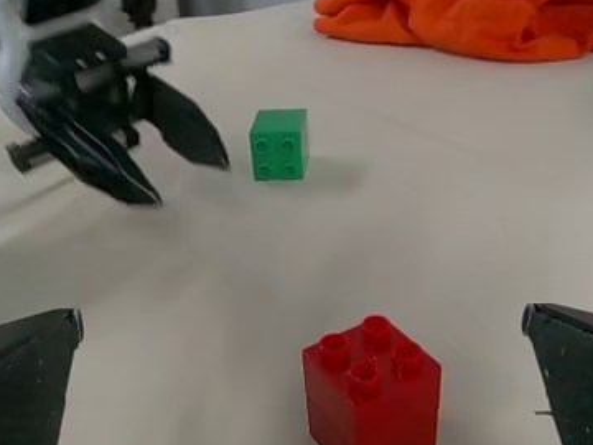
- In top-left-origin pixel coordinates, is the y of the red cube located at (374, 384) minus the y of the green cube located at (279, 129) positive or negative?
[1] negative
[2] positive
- 2
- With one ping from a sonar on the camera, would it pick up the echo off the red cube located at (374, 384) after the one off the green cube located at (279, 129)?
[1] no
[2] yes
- 1
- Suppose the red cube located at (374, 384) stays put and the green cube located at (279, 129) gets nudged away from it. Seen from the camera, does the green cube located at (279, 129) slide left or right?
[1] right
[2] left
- 2
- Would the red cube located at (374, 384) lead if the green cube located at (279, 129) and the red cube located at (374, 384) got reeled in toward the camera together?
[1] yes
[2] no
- 1
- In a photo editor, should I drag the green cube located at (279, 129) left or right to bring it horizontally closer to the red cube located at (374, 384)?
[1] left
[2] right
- 2
